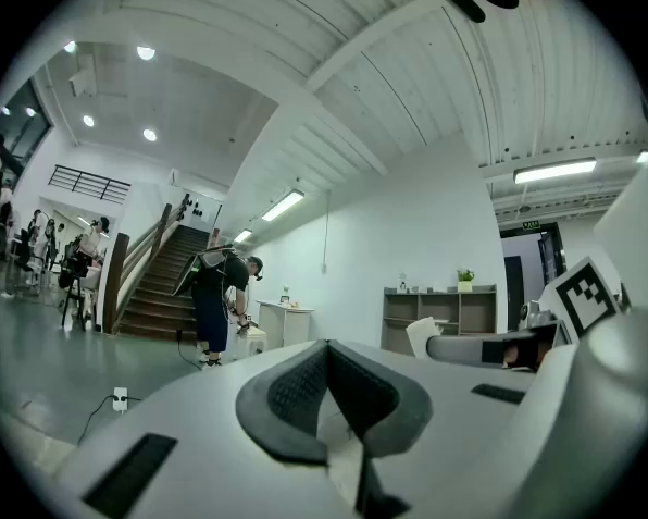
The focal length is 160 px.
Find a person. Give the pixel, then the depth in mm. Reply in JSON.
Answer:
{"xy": [220, 301], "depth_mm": 1323}

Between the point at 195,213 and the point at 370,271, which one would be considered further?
the point at 195,213

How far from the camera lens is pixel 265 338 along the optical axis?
5.419ft

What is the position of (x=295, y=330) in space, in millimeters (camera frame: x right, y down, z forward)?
(-312, 773, 1676)

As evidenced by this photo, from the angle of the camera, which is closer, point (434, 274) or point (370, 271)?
point (434, 274)

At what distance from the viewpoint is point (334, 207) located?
223.0 cm

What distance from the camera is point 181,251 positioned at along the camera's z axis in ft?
10.590

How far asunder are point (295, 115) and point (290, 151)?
650mm

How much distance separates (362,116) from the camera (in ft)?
4.065

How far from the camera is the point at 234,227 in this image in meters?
3.747

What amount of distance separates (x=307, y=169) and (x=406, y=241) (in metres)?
1.534

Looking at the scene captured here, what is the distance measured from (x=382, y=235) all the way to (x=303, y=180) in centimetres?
140.6

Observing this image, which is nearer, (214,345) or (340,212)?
(214,345)

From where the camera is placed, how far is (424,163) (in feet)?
4.489

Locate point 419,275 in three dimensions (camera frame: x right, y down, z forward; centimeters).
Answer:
(79.0, 13.3, 124.8)

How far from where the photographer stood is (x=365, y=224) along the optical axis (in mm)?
1774

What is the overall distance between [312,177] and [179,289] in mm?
2067

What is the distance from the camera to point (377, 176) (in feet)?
5.840
